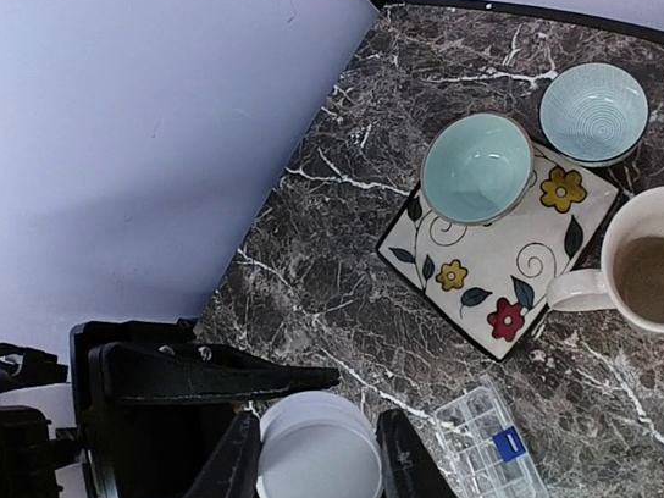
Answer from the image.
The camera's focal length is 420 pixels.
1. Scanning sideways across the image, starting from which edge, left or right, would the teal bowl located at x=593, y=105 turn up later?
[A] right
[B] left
[B]
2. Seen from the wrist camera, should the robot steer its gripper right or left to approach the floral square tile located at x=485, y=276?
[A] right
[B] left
[A]
